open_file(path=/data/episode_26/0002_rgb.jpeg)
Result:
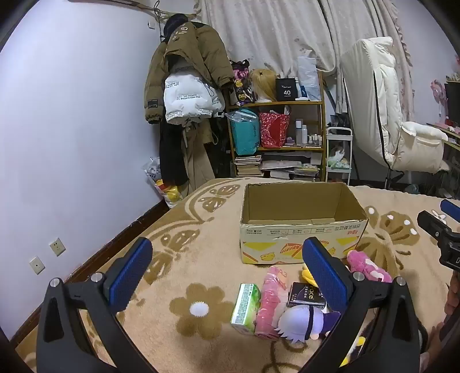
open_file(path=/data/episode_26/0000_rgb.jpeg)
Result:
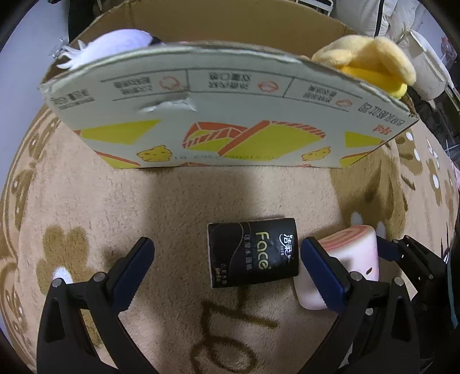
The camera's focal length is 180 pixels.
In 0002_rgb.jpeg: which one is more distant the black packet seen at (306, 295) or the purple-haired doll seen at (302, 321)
The black packet sits farther back.
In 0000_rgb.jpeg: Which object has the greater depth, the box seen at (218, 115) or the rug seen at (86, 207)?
The rug is more distant.
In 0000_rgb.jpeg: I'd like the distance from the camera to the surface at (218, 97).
About 7.0cm from the camera.
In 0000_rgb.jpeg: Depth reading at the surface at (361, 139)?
Somewhere near 10.4cm.
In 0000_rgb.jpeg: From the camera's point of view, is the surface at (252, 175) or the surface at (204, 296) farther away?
The surface at (252, 175), I'd say.
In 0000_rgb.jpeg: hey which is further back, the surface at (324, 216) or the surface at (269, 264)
Looks like the surface at (324, 216).
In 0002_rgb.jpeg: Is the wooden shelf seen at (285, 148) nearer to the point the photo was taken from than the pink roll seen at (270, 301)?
Nope
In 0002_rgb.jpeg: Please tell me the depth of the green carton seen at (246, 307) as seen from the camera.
Looks like 20.9cm.
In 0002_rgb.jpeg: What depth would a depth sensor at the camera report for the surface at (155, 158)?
It's 131.0cm away.
